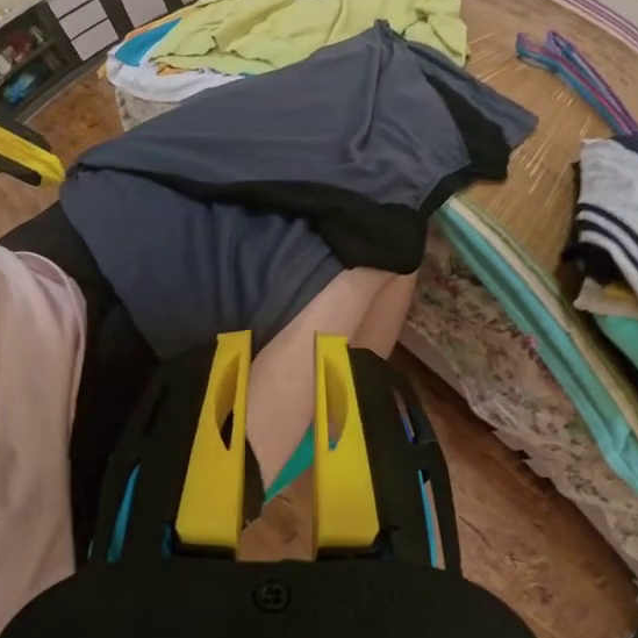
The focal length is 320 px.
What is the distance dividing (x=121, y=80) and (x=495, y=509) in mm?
1481

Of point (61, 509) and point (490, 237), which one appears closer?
point (61, 509)

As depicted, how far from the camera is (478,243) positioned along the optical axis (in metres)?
0.34

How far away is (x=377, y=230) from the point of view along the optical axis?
267 millimetres

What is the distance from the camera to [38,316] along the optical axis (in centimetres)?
17.9

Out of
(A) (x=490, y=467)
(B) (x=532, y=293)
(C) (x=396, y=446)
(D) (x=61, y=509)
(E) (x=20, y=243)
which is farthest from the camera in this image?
(A) (x=490, y=467)

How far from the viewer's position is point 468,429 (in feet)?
2.65

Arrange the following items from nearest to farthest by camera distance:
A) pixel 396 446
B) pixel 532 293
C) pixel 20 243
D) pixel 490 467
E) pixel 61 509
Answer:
pixel 396 446 → pixel 61 509 → pixel 20 243 → pixel 532 293 → pixel 490 467

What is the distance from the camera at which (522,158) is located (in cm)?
40.8

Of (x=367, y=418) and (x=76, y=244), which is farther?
(x=76, y=244)

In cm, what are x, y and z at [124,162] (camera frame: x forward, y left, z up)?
(27.5, 19.3, 16.6)

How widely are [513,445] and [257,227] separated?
0.86 meters

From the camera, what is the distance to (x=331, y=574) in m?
0.04

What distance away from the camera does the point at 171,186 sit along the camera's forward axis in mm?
280

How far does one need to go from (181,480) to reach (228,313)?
0.20m

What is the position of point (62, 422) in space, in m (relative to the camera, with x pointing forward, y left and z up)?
(0.159, 0.163, -0.066)

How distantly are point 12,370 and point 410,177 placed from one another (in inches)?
15.19

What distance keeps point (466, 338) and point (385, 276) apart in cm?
26.2

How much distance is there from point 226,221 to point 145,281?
88 mm

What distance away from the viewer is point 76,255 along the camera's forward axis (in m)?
0.25

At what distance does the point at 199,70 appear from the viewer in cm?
51.0

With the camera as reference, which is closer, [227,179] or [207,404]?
[207,404]

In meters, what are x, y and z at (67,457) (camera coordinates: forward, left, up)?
(0.156, 0.159, -0.088)
